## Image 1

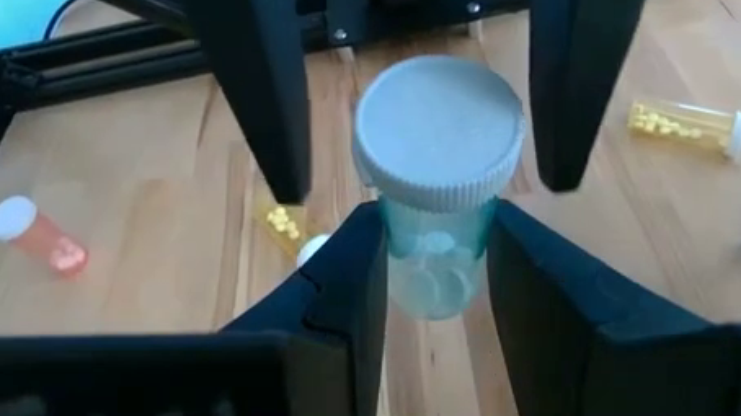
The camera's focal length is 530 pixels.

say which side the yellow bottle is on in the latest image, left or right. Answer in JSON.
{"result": "right"}

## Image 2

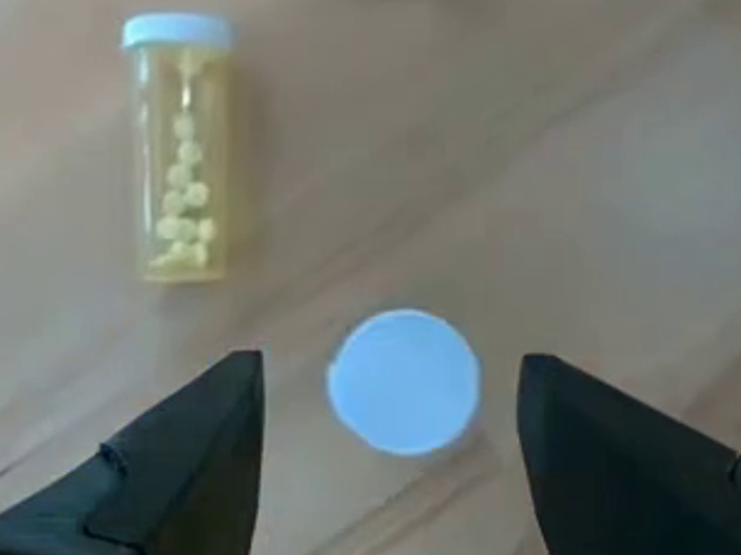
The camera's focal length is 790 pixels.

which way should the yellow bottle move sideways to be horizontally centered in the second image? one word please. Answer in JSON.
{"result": "right"}

